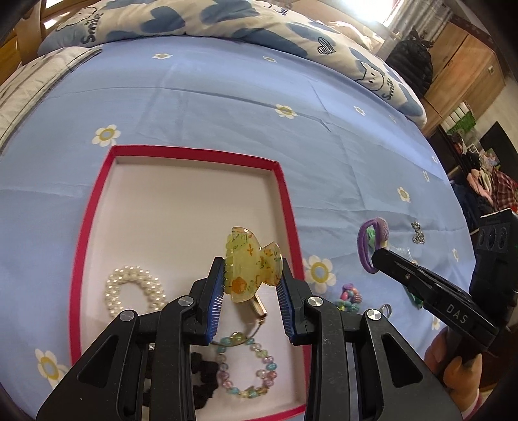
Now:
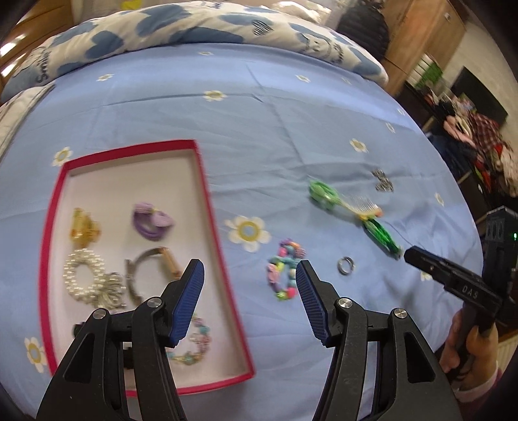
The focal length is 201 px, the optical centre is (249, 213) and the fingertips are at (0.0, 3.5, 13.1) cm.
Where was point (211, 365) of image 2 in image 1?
[271, 398]
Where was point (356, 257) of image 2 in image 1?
[393, 304]
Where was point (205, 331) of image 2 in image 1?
[272, 369]
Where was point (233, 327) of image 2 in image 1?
[298, 365]
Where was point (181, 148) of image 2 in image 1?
[260, 167]
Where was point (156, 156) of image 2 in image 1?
[230, 168]
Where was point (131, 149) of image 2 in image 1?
[202, 152]
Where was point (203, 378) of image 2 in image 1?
[260, 409]
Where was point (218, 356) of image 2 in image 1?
[279, 391]
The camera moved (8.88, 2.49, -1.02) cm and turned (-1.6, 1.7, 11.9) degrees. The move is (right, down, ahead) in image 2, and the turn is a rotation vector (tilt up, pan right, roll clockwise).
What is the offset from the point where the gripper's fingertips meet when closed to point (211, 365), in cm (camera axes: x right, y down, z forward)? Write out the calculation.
Same point in image 1: (271, 398)
Lens distortion: too large to triangulate
Depth ~ 14.6 cm
Right of the camera ~ -3.6 cm
Down from the camera ~ 14.3 cm
Offset = (right, down, depth) - fingertips = (-3.6, 14.3, 14.6) - (0.0, 3.5, 13.1) = (-3.6, 10.8, 1.5) cm
Is that point where the fingertips would close? no
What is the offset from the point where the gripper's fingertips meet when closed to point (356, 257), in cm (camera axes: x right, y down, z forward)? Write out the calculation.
Same point in image 1: (393, 304)
Lens distortion: too large to triangulate
Depth ~ 24.3 cm
Right of the camera ~ 14.7 cm
Down from the camera ~ 6.1 cm
Offset = (right, down, depth) - fingertips = (14.7, 6.1, 24.3) - (0.0, 3.5, 13.1) = (14.7, 2.6, 11.2) cm
Is that point where the fingertips would close? no
